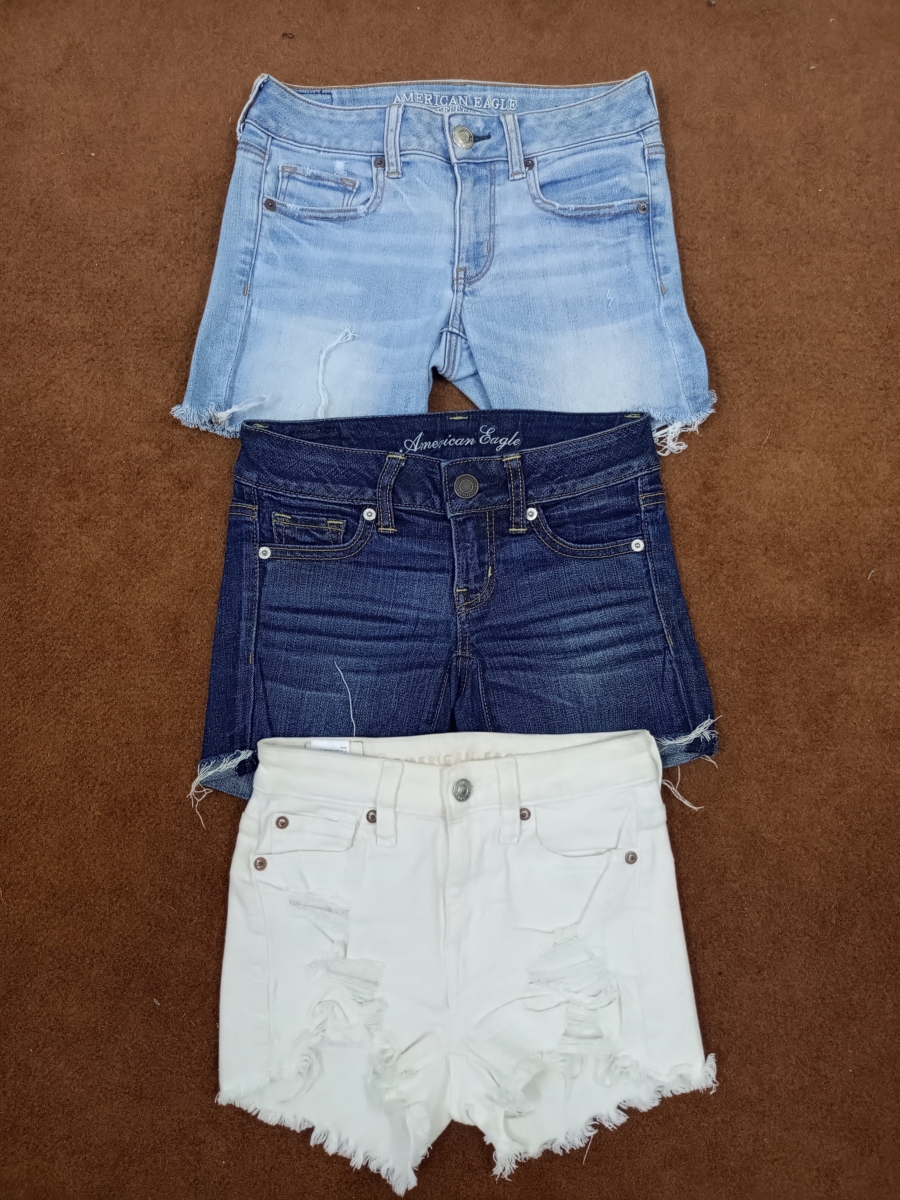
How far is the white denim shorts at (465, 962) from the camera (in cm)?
65.3
